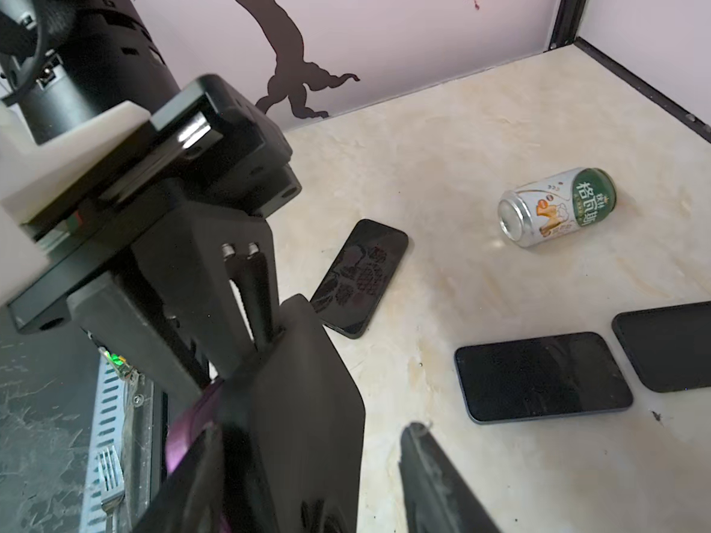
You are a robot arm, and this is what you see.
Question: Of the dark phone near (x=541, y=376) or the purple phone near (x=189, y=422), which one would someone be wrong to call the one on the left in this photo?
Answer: the dark phone

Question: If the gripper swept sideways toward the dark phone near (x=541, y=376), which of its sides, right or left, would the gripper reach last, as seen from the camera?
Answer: right

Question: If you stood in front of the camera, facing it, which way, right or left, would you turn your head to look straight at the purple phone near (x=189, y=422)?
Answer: right

